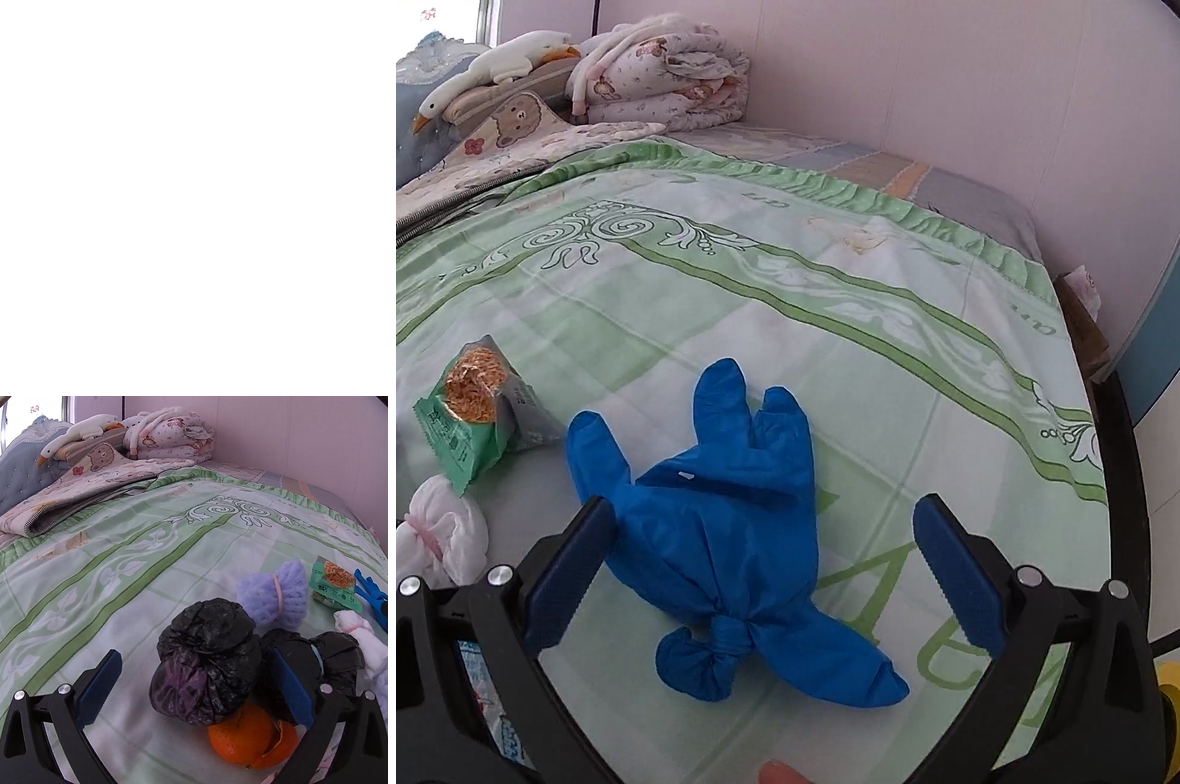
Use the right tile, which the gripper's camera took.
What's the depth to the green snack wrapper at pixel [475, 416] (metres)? 0.114 m
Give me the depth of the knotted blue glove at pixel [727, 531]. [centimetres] 11.2 cm
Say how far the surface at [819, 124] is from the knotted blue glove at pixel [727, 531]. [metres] 1.536 m
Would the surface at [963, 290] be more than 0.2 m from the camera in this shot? yes
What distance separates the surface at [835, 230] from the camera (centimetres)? 39.7 cm
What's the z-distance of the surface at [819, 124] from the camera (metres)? 1.179 m
